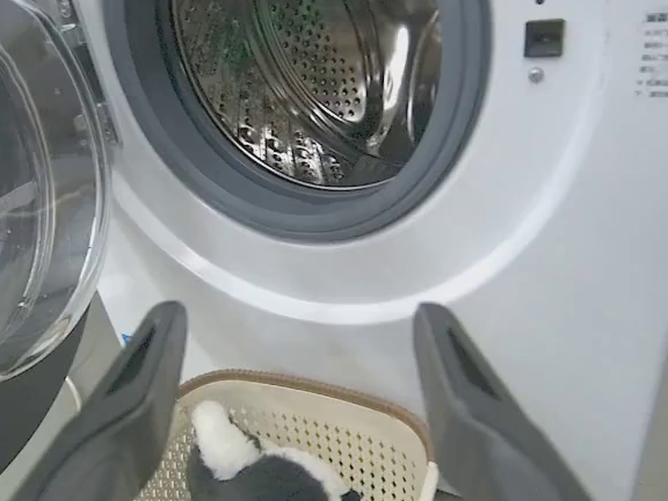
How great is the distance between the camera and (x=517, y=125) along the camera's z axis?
1.354 feet

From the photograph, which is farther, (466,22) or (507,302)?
(507,302)

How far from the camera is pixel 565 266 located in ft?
1.380

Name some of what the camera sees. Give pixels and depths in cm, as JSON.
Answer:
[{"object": "machine", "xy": [564, 222], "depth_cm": 40.8}]

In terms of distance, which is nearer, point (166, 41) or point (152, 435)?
point (152, 435)

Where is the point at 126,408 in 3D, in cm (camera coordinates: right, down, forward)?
(-3.4, 2.6, 9.0)

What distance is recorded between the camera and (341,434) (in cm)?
57.7

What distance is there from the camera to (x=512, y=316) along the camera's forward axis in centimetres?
45.7

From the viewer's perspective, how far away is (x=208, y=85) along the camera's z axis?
62.2 centimetres

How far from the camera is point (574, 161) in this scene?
391 millimetres

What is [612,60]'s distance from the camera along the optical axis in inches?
13.99

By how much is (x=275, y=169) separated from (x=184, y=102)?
0.111 m

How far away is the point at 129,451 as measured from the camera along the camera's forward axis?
0.288ft

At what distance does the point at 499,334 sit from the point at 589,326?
66 mm

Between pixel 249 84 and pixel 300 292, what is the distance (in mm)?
259

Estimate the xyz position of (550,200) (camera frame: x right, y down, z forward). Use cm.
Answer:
(14.7, -3.4, 41.0)

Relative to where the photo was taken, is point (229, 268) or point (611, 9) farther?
point (229, 268)

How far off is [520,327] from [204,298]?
319mm
